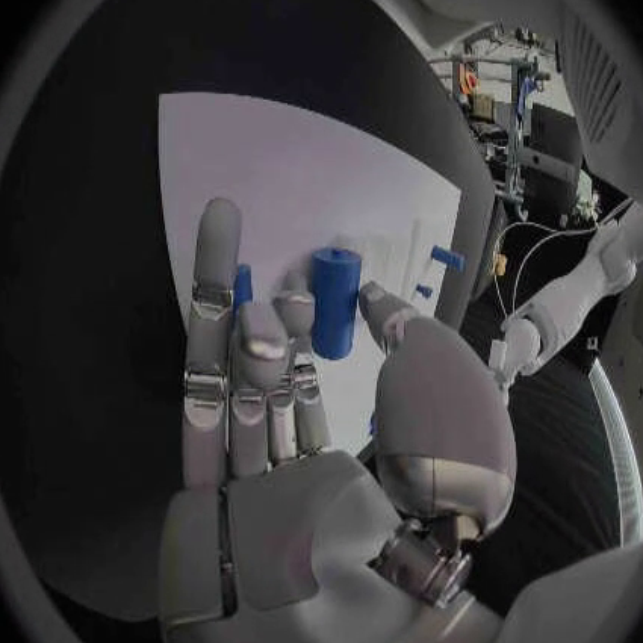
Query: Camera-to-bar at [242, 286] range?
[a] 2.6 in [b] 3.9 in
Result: b
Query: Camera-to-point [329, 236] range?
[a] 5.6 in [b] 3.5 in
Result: a
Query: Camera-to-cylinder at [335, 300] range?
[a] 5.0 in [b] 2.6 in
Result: a
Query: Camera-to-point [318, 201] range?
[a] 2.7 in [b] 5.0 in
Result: b
